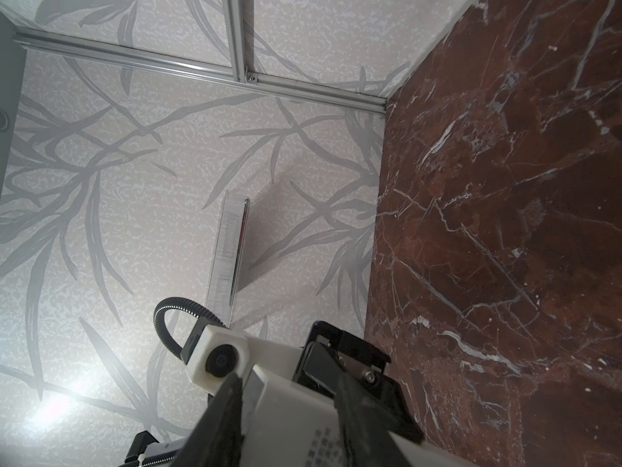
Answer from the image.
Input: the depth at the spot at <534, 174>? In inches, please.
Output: Somewhere near 11.9 inches.
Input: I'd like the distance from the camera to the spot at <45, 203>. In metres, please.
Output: 0.602 metres or so.
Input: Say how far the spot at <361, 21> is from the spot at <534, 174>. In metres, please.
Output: It's about 0.423 metres.
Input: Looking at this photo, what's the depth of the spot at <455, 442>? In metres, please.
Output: I'd estimate 0.354 metres.
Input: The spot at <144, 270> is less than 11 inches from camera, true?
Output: no
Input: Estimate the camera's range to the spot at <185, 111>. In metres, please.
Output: Somewhere near 0.678 metres.
